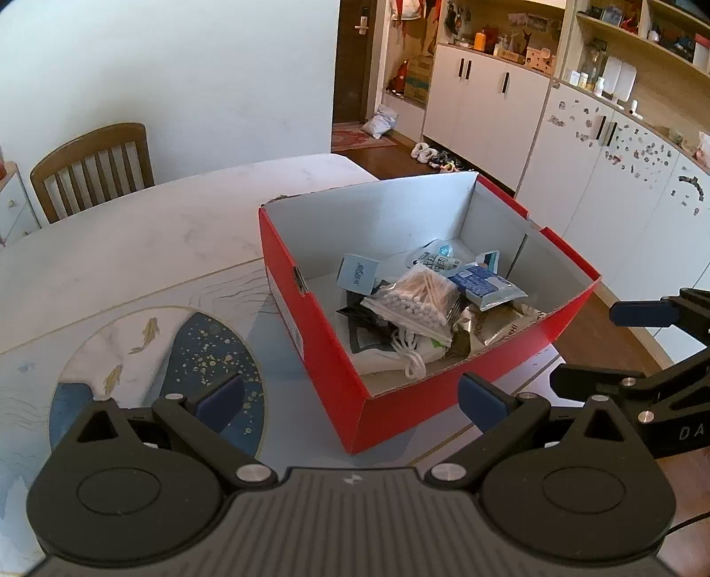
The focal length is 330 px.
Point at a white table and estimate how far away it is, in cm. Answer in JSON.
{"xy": [133, 249], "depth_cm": 45.1}
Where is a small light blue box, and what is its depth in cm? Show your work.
Pixel: (358, 274)
Opposite edges: (339, 269), (375, 279)
Apparent size = sqrt((375 - 339)^2 + (279 - 269)^2) = 37 px
True size ≈ 3.2 cm
Depth = focal length * true size / apparent size = 330 * 3.2 / 37 = 28.5 cm
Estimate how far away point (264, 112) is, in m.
1.079
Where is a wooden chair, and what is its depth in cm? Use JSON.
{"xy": [93, 169], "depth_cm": 81.3}
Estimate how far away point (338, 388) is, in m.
0.232
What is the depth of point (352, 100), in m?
2.751
